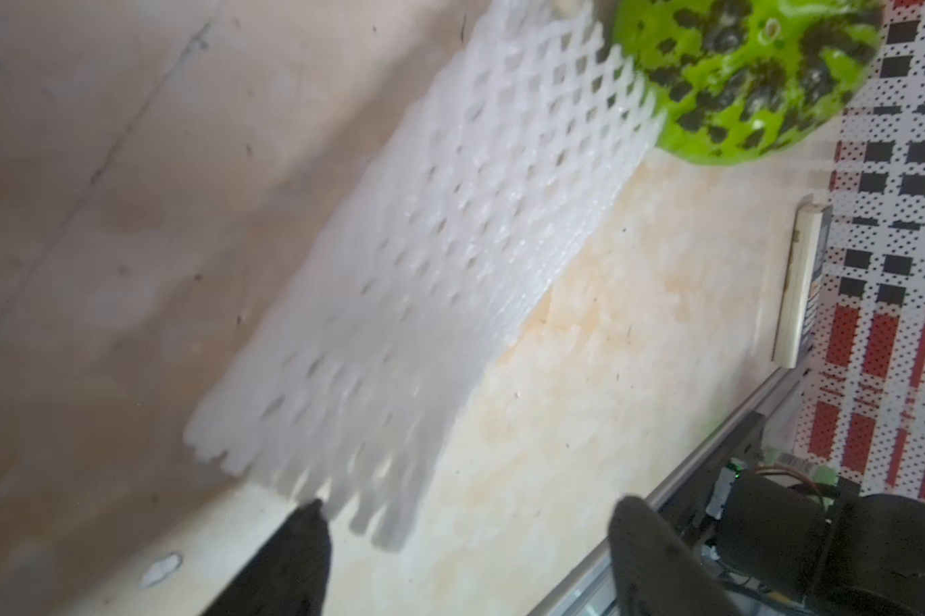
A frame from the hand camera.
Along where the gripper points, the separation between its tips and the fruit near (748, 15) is 3.1 in.
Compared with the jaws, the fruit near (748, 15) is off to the right.
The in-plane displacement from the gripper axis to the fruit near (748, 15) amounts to 3.0 in right and 3.5 in up.
